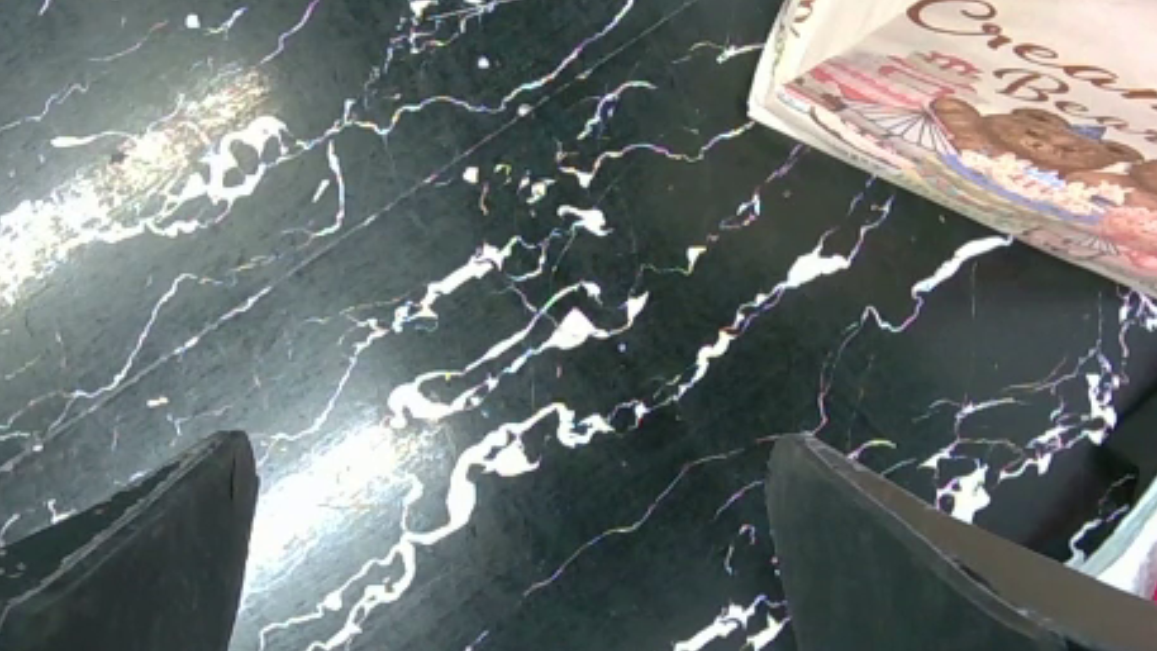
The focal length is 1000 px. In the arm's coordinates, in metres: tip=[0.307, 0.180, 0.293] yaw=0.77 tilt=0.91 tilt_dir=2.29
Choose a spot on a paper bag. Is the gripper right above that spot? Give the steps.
Paper bag: pixel (1049, 24)
Spot straight below the gripper: (481, 396)
Gap right in the picture: about 0.136 m
Gap up in the picture: about 0.096 m
Picture right, in the arm's axes = (cos(yaw), sin(yaw)) = (cos(0.77), sin(0.77)) = (0.718, 0.696)
Picture up, in the arm's axes = (-sin(yaw), cos(yaw)) = (-0.696, 0.718)
Move = gap right * picture right + gap up * picture up = 0.136 * (0.718, 0.696) + 0.096 * (-0.696, 0.718) = (0.031, 0.164) m
Goal = tip + move = (0.307, 0.180) + (0.031, 0.164) = (0.338, 0.344) m
Distance to move = sqrt(0.031^2 + 0.164^2) = 0.167 m
Lined up (within 0.02 m)? 0.167 >= 0.02, so no
